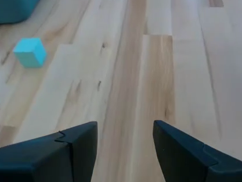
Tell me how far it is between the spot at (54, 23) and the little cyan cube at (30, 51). Roughly 11.3cm.
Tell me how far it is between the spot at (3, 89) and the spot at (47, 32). Roughly 12.7cm.
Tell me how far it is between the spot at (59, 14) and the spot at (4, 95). Roughly 19.1cm.
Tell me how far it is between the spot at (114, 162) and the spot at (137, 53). Roughly 15.9cm.
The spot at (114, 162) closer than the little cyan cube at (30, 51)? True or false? True.
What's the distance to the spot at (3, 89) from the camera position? Roughly 24.7cm.
